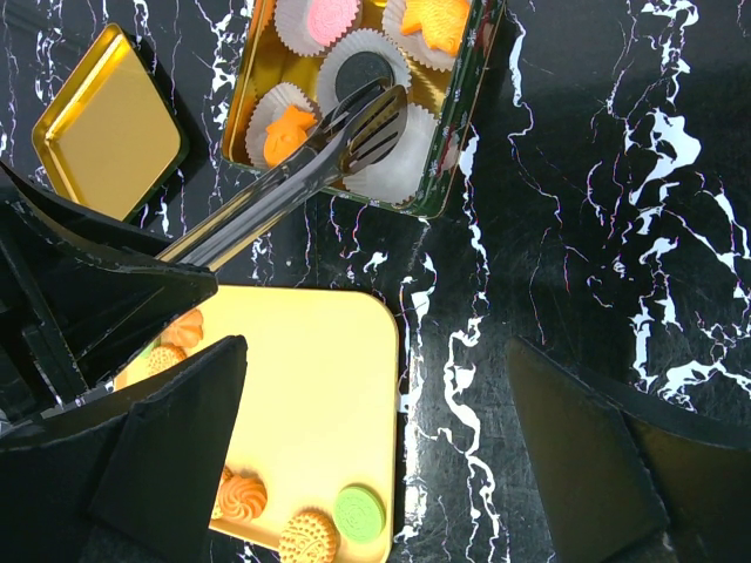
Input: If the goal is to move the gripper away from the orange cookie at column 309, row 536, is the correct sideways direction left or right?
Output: Right.
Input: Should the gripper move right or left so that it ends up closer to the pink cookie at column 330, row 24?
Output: Left.
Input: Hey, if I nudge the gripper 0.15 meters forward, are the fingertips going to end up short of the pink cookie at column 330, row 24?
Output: Yes.
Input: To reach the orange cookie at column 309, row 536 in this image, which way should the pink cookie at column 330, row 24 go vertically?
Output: Down.
